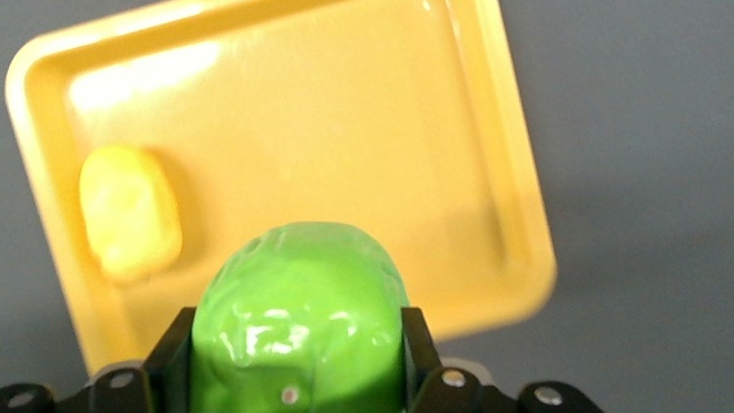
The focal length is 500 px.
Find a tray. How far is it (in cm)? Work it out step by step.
Pixel: (338, 88)
Endpoints: (47, 236), (522, 113)
Size in the image = sqrt((522 - 47)^2 + (236 - 113)^2) = 491 px
True size: about 32.7 cm
Depth = focal length * true size / size in the image = 500 * 32.7 / 491 = 33.3 cm
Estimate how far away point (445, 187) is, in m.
0.36
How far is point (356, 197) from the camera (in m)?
0.36
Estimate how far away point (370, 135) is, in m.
0.36
